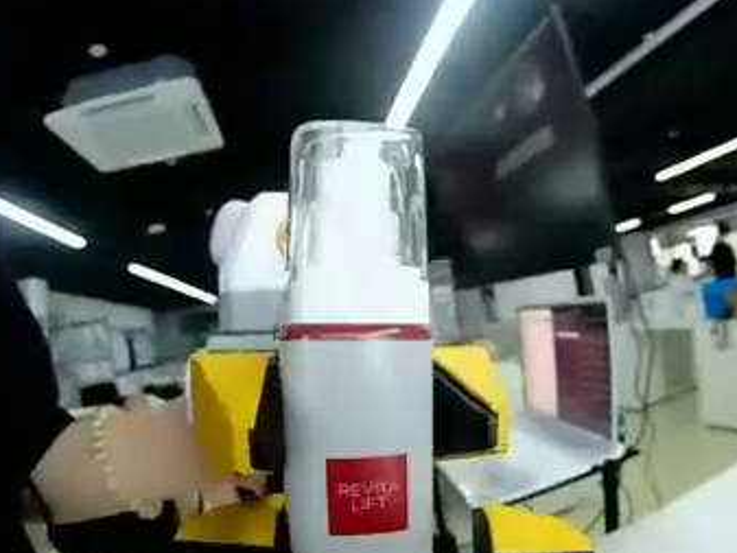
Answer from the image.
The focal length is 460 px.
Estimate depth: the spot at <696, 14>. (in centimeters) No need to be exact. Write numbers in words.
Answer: two hundred three centimetres
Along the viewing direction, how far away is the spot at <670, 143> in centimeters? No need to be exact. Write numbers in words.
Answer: four hundred twenty-two centimetres
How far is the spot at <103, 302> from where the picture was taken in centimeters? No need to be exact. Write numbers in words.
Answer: five hundred seventeen centimetres
